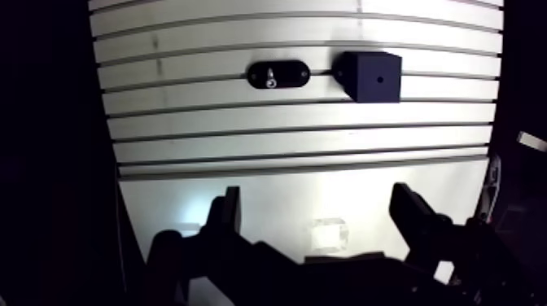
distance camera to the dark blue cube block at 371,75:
441 millimeters
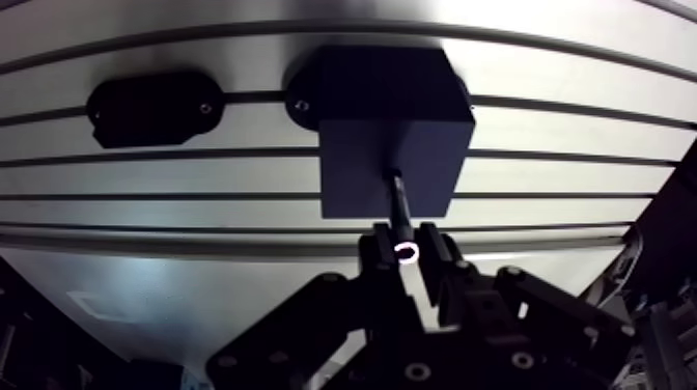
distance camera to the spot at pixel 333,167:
200 millimeters
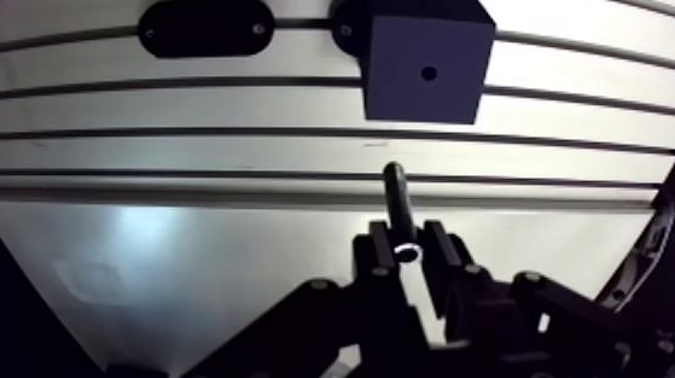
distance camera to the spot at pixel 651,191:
440 millimeters
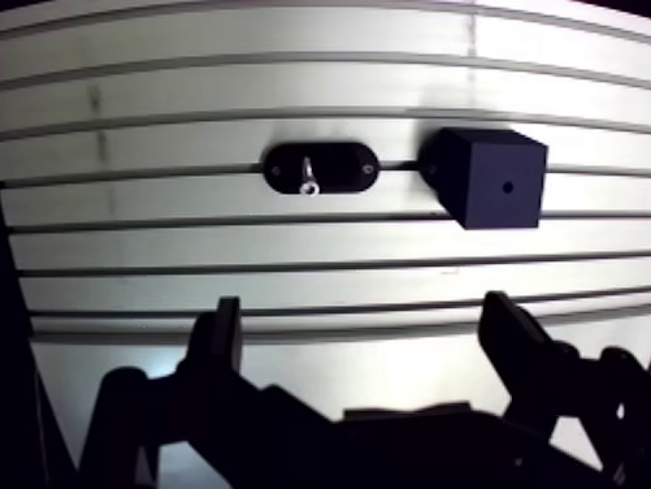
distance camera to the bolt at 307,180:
405 millimeters
